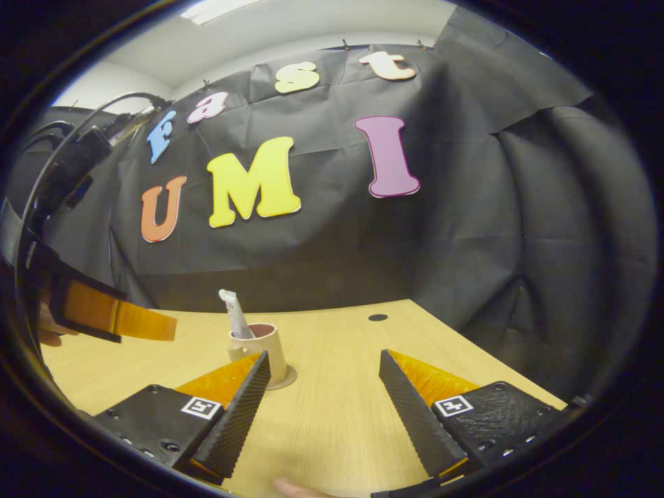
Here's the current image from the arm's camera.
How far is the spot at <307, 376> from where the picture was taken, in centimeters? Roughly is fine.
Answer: About 30 cm.
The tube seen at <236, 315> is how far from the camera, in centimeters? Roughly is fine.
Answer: About 28 cm.
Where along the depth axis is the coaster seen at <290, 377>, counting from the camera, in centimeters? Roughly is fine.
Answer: About 29 cm.
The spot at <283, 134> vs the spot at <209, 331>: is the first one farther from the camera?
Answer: Yes.
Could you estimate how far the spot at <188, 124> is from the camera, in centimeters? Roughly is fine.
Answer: About 79 cm.
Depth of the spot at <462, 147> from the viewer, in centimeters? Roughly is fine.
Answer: About 57 cm.
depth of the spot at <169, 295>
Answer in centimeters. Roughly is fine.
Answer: About 72 cm.
